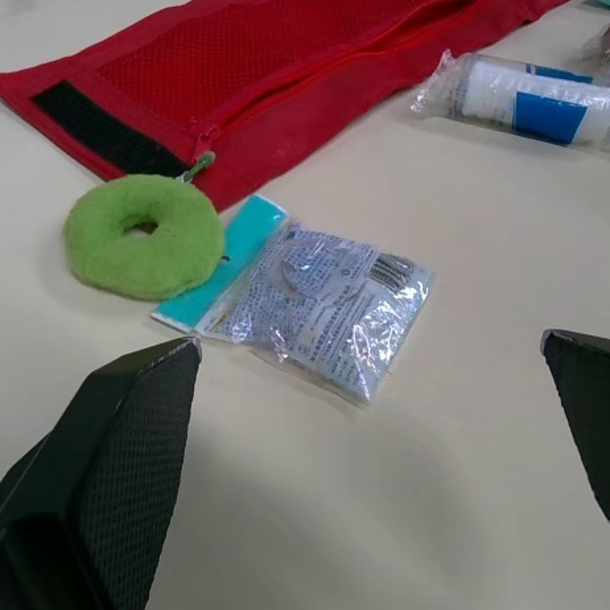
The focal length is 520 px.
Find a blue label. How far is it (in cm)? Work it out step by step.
Location: (553, 119)
Edges: (515, 108), (578, 126)
Span in pixels = sqrt((578 - 515)**2 + (126 - 108)**2) = 66 px
Actual span ~ 3.3 cm
Depth = focal length * actual span / span in pixels = 520 * 3.3 / 66 = 26.0 cm
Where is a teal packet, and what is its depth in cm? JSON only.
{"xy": [260, 215], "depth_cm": 22.6}
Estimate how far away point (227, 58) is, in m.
0.30
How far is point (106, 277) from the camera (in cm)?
19.9
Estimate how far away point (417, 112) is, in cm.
30.0
